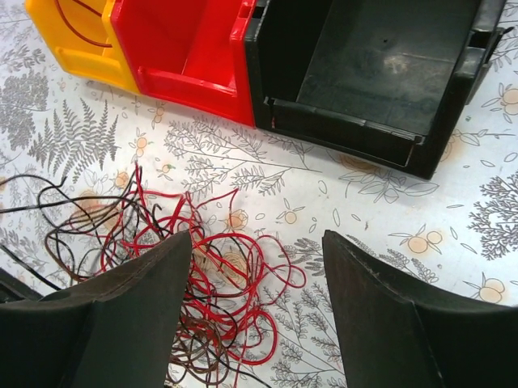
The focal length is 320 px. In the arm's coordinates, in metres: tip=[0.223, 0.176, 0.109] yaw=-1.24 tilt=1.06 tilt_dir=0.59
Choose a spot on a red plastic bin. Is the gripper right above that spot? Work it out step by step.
Red plastic bin: at (182, 46)
Where the gripper would land: (313, 238)
Error right in the image ≈ -0.113 m
Error up in the image ≈ 0.173 m
Image right, in the arm's axes = (cos(yaw), sin(yaw)) = (cos(-1.24), sin(-1.24)) = (0.325, -0.946)
Image up, in the arm's axes = (-sin(yaw), cos(yaw)) = (0.946, 0.325)
Move = error right × image right + error up × image up = -0.113 × (0.325, -0.946) + 0.173 × (0.946, 0.325) = (0.127, 0.163) m
New position = tip + move = (0.223, 0.176) + (0.127, 0.163) = (0.350, 0.339) m
Distance to move = √(0.127² + 0.163²) = 0.207 m
Lined up (within 0.02 m)? 0.207 ≥ 0.02, so no
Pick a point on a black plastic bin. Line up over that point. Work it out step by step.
Black plastic bin: at (371, 80)
Where the gripper would land: (313, 238)
Error right in the image ≈ 0.046 m
Error up in the image ≈ 0.111 m
Image right, in the arm's axes = (cos(yaw), sin(yaw)) = (cos(-1.24), sin(-1.24)) = (0.325, -0.946)
Image up, in the arm's axes = (-sin(yaw), cos(yaw)) = (0.946, 0.325)
Move = error right × image right + error up × image up = 0.046 × (0.325, -0.946) + 0.111 × (0.946, 0.325) = (0.120, -0.007) m
New position = tip + move = (0.223, 0.176) + (0.120, -0.007) = (0.343, 0.169) m
Distance to move = √(0.120² + (-0.007)²) = 0.120 m
Lined up before the move (within 0.02 m)? 0.120 ≥ 0.02, so no
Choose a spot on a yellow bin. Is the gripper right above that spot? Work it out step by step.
Yellow bin: at (82, 58)
Where the gripper would land: (313, 238)
Error right in the image ≈ -0.207 m
Error up in the image ≈ 0.169 m
Image right, in the arm's axes = (cos(yaw), sin(yaw)) = (cos(-1.24), sin(-1.24)) = (0.325, -0.946)
Image up, in the arm's axes = (-sin(yaw), cos(yaw)) = (0.946, 0.325)
Move = error right × image right + error up × image up = -0.207 × (0.325, -0.946) + 0.169 × (0.946, 0.325) = (0.093, 0.251) m
New position = tip + move = (0.223, 0.176) + (0.093, 0.251) = (0.316, 0.427) m
Distance to move = √(0.093² + 0.251²) = 0.268 m
Lined up (within 0.02 m)? 0.268 ≥ 0.02, so no
